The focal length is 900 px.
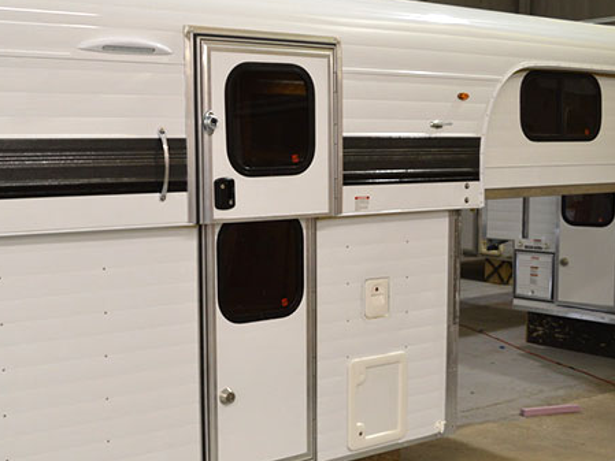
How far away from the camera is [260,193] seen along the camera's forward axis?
390 cm

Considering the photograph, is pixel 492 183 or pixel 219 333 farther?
pixel 492 183

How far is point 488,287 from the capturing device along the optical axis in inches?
479

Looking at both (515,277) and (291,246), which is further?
(515,277)

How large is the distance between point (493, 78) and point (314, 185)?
1.33m

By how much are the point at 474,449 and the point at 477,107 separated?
7.21 feet

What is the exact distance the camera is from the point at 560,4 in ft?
54.8

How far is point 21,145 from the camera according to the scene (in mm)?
3210

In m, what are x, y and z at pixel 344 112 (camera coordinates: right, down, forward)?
(0.17, -0.54, 4.18)

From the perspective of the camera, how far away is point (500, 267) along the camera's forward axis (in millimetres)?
12477

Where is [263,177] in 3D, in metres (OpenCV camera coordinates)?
(-0.19, -0.23, 3.91)

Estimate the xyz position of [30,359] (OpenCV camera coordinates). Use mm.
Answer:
(-1042, 486, 3284)

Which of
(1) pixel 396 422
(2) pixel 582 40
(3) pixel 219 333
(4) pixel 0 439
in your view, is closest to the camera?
(4) pixel 0 439

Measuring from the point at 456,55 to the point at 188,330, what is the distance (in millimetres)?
2005

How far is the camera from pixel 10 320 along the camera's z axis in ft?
10.6

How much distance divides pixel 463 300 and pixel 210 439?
7.71 meters

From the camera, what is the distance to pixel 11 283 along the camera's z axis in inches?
127

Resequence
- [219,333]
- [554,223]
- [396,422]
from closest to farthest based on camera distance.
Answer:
[219,333] → [396,422] → [554,223]

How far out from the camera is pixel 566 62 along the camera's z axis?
5.21m

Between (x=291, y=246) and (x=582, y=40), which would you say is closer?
(x=291, y=246)

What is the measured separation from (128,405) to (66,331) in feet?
1.36

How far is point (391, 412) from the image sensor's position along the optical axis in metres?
4.51

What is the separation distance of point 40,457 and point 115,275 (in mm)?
759
